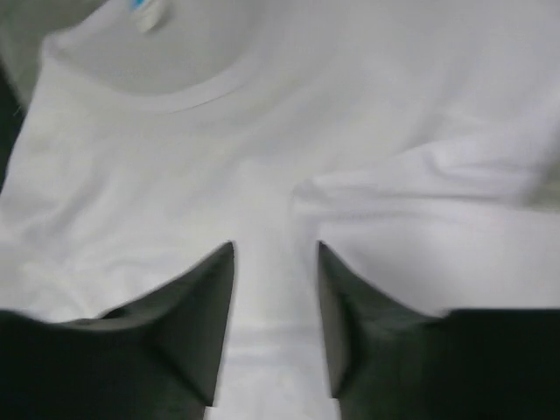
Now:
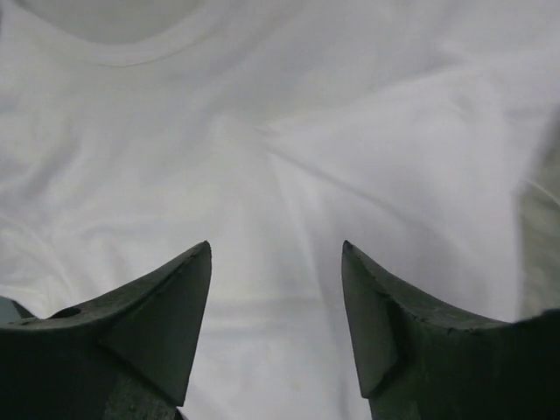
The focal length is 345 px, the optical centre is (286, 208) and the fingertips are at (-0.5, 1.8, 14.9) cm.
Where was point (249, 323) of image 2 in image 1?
[264, 350]
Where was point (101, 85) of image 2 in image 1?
[129, 130]
